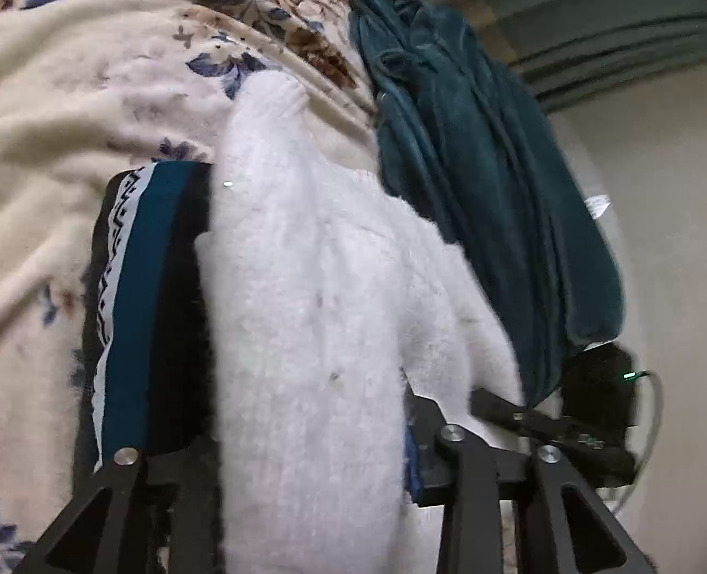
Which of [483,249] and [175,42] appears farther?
[483,249]

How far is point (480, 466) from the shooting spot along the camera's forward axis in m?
0.066

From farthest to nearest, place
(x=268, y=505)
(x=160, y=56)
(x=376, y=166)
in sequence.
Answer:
(x=376, y=166) > (x=160, y=56) > (x=268, y=505)

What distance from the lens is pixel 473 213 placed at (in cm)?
38.0

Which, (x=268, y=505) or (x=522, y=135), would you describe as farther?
(x=522, y=135)

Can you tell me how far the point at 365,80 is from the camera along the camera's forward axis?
0.407 metres

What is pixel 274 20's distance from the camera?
0.870ft

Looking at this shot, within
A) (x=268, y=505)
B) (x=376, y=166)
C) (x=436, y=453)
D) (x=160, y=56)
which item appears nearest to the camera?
(x=268, y=505)

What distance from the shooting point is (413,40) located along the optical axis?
45.1cm

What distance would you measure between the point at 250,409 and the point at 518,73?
1.400 m

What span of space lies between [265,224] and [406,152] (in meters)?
0.342

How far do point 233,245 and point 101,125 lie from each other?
14.2 cm

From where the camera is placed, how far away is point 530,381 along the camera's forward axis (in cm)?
38.3

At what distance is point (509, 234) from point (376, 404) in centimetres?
36.9

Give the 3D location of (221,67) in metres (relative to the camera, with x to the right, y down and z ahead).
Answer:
(-0.106, -0.185, 0.211)

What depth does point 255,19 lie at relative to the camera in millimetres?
247

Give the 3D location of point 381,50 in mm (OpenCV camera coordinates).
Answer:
(53, -383, 428)

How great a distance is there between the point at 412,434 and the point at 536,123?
24.16 inches

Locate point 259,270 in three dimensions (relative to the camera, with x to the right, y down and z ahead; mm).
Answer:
(-22, -4, 74)

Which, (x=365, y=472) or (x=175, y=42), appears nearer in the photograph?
(x=365, y=472)

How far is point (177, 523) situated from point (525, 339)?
0.417m

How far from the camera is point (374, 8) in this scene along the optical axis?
18.10 inches

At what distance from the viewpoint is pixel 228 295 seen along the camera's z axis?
7.2 centimetres
